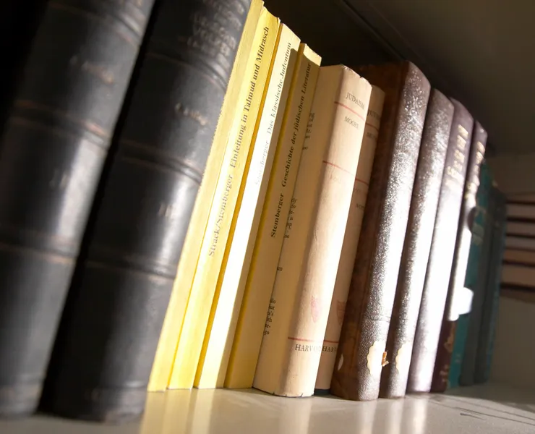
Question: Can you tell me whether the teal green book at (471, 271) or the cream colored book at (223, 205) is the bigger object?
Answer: cream colored book

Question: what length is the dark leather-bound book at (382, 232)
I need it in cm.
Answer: 23.6

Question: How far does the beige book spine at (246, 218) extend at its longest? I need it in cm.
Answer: 23.1

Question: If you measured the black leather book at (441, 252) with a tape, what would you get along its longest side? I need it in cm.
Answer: 21.9

